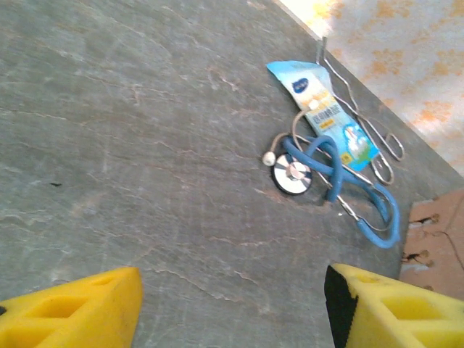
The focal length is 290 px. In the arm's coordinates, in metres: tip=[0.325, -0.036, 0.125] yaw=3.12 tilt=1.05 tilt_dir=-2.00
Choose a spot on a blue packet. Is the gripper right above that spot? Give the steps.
Blue packet: at (307, 80)
Where the gripper would land: (132, 298)
Gap right in the image: about 0.169 m
Gap up in the image: about 0.254 m
Image right, in the arm's axes = (cos(yaw), sin(yaw)) = (cos(3.12), sin(3.12)) = (-1.000, 0.022)
Image up, in the arm's axes = (-sin(yaw), cos(yaw)) = (-0.022, -1.000)
Move = gap right * image right + gap up * image up = 0.169 * (-1.000, 0.022) + 0.254 * (-0.022, -1.000) = (-0.175, -0.250) m
Goal = tip + move = (0.325, -0.036) + (-0.175, -0.250) = (0.150, -0.286) m
Length of the move = sqrt((-0.175)^2 + (-0.250)^2) = 0.305 m
Lined up (within 0.02 m)? 0.305 >= 0.02, so no
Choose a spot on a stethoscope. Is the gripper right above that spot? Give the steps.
Stethoscope: at (292, 170)
Where the gripper would land: (132, 298)
Gap right in the image: about 0.134 m
Gap up in the image: about 0.121 m
Image right, in the arm's axes = (cos(yaw), sin(yaw)) = (cos(3.12), sin(3.12)) = (-1.000, 0.022)
Image up, in the arm's axes = (-sin(yaw), cos(yaw)) = (-0.022, -1.000)
Move = gap right * image right + gap up * image up = 0.134 * (-1.000, 0.022) + 0.121 * (-0.022, -1.000) = (-0.137, -0.118) m
Goal = tip + move = (0.325, -0.036) + (-0.137, -0.118) = (0.188, -0.154) m
Length of the move = sqrt((-0.137)^2 + (-0.118)^2) = 0.181 m
Lined up (within 0.02 m)? 0.181 >= 0.02, so no
